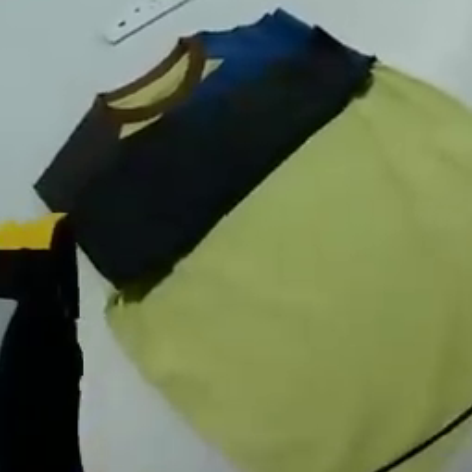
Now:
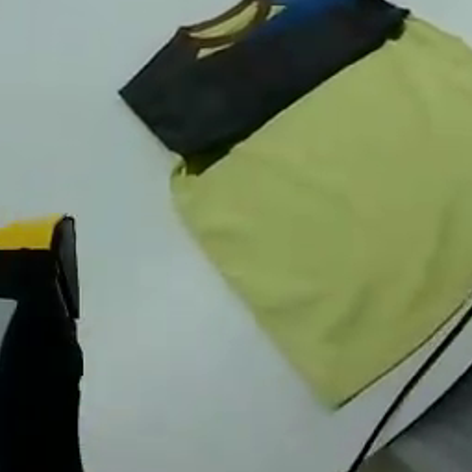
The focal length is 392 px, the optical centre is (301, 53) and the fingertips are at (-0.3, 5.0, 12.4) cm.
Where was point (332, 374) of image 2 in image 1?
out of view
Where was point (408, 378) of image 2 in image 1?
out of view
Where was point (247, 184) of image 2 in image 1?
[201, 311]
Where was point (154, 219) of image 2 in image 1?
[98, 357]
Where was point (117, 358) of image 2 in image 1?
out of view
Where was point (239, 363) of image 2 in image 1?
out of view
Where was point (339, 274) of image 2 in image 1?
[329, 418]
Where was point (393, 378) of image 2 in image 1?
out of view
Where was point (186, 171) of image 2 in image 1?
[123, 300]
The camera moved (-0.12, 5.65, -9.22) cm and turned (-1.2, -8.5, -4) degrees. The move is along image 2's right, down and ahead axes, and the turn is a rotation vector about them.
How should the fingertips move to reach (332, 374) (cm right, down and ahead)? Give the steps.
In image 1: out of view, so can't triangulate
Depth ≈ 20.0 cm
Right of the camera ≈ 2.1 cm
Down from the camera ≈ 21.9 cm
From the fingertips = (right, down, depth) - fingertips = (2.1, 21.9, 20.0) - (-0.3, 5.0, 12.4) = (2.4, 16.9, 7.6) cm
Between the fingers? no
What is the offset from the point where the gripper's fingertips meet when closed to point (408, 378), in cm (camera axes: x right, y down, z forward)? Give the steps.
In image 1: out of view, so can't triangulate
Depth ≈ 19.2 cm
Right of the camera ≈ 7.3 cm
Down from the camera ≈ 22.3 cm
From the fingertips = (right, down, depth) - fingertips = (7.3, 22.3, 19.2) - (-0.3, 5.0, 12.4) = (7.6, 17.3, 6.8) cm
Between the fingers? no
